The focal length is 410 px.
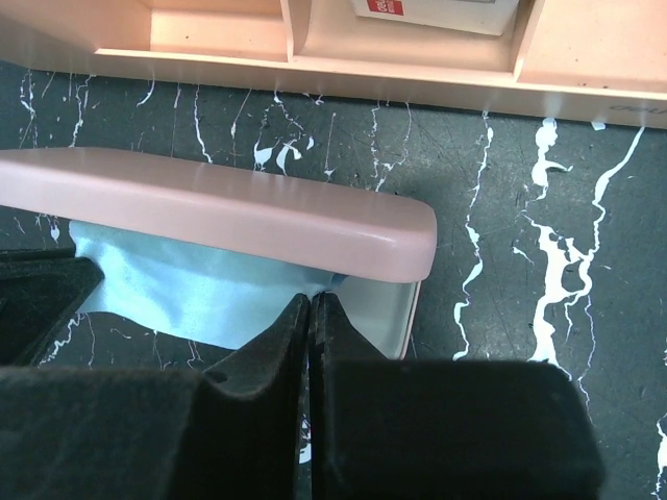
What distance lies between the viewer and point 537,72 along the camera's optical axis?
6.64 inches

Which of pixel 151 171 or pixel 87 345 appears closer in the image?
pixel 151 171

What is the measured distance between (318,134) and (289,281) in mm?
75

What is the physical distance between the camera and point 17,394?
0.032 metres

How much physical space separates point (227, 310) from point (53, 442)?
14.3cm

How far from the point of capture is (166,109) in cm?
20.5

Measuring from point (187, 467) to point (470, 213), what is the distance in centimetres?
17.4

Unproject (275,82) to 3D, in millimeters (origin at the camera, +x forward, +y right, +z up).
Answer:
(177, -25, 74)

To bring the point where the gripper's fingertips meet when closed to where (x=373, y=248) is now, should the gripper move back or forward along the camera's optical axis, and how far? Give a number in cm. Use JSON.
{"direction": "back", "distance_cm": 3.9}

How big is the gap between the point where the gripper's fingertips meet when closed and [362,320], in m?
0.056

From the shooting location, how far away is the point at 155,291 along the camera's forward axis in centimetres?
17.0

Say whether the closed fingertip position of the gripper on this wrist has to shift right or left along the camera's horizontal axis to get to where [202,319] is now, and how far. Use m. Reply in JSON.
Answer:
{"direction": "left", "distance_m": 0.047}

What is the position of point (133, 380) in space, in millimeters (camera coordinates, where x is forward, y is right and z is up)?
(33, -16, -10)

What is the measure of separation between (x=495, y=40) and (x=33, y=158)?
0.544ft

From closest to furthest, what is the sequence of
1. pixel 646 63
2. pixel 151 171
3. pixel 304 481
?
pixel 304 481 → pixel 151 171 → pixel 646 63

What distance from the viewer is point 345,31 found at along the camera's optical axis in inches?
6.16

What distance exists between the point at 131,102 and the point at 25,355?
0.132 meters

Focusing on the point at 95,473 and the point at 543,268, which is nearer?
the point at 95,473

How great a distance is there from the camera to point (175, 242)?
6.59 inches

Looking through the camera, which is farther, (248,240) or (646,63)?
(646,63)

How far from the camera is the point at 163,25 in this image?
18.6cm

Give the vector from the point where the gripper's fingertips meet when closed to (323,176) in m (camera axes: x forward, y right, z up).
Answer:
(0.045, 0.003, 0.053)

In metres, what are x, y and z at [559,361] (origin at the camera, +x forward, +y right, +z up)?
(0.186, 0.103, -0.049)

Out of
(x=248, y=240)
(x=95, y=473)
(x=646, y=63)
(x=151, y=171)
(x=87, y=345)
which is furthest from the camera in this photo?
(x=87, y=345)

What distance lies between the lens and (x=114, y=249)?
16.4cm

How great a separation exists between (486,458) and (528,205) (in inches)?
6.72

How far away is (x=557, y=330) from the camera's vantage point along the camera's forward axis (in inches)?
7.25
